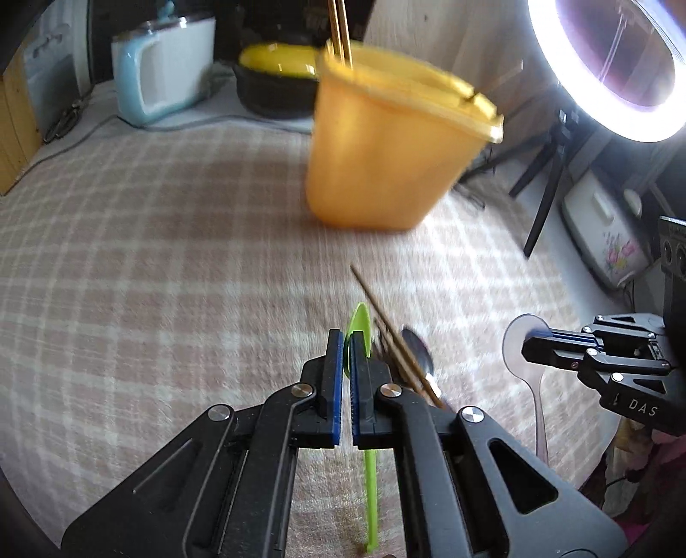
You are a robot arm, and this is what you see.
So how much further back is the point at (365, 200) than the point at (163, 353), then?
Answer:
Just about 63 mm.
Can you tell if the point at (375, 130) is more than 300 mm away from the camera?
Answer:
no
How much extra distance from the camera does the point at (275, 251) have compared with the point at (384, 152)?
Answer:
Close to 47 mm.
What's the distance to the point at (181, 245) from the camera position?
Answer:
The point at (181, 245) sits about 189 mm away.
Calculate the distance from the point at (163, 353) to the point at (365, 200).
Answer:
approx 192 mm
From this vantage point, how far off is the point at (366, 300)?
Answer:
About 210 mm from the camera.
